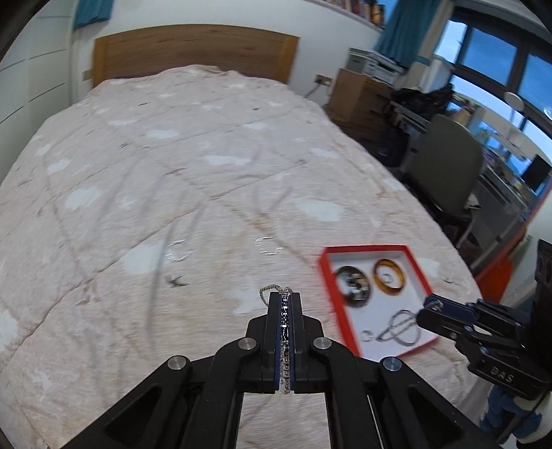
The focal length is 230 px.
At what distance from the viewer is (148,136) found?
0.594m

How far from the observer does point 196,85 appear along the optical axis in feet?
3.325

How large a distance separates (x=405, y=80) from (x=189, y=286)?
2301 mm

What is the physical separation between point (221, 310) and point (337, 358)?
0.808ft

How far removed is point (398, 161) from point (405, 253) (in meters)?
1.574

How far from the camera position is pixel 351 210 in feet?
1.681

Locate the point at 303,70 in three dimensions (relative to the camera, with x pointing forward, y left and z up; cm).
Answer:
(156.1, -22.0, 130.5)

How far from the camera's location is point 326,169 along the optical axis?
65.5cm

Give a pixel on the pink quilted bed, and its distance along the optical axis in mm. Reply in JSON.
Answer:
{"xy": [169, 156], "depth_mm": 527}

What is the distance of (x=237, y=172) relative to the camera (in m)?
0.528

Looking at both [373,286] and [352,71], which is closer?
[373,286]

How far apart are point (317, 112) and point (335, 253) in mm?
963

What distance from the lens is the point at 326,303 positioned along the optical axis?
12.92 inches

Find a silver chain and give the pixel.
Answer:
(284, 331)

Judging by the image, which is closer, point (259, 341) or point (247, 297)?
point (259, 341)

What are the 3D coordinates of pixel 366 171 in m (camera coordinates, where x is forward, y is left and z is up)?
(0.690, -0.296, 0.181)

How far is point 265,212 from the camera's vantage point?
43.9cm

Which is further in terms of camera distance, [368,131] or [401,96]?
[368,131]

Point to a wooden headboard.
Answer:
[194,49]

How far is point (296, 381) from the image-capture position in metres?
0.061

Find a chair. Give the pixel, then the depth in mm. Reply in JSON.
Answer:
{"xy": [447, 167], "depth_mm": 880}
